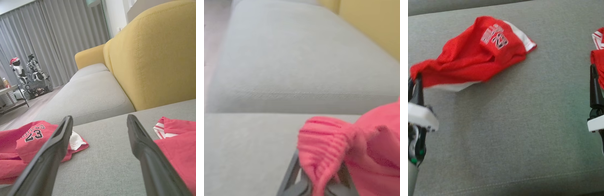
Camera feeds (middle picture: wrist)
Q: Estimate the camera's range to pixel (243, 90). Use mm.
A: 528 mm
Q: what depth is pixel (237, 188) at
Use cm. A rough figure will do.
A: 23 cm
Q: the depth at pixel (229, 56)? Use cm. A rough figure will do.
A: 66 cm
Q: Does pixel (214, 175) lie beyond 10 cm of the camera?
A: Yes
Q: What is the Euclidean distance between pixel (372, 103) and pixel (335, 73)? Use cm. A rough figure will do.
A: 11 cm
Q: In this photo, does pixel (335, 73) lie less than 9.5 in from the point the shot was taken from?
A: No
